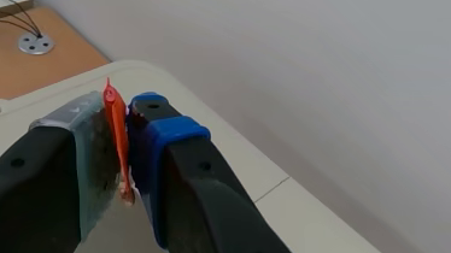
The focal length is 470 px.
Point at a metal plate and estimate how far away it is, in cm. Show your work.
Position in the image: (31, 45)
Opposite edges: (18, 42), (53, 45)
Size in pixels = sqrt((53 - 18)^2 + (45 - 42)^2) = 35 px
Physical size: about 7.1 cm
Distance from the camera = focal length * physical size / size in pixels = 470 * 7.1 / 35 = 95.3 cm
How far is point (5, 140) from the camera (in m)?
0.51
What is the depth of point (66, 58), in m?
0.96
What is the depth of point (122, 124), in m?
0.12
